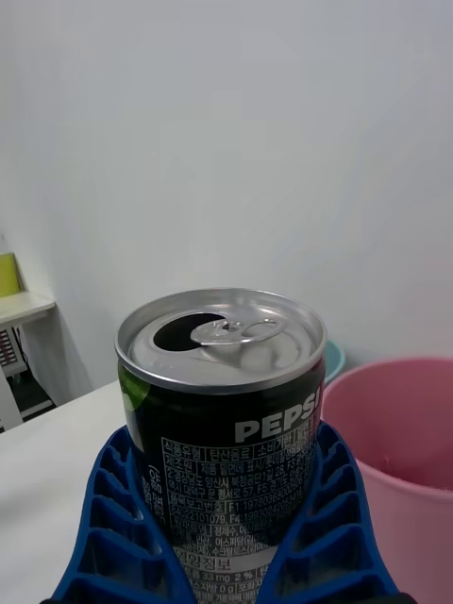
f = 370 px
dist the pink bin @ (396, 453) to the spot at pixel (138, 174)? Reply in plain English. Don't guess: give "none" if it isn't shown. The distance is about 0.580 meters.
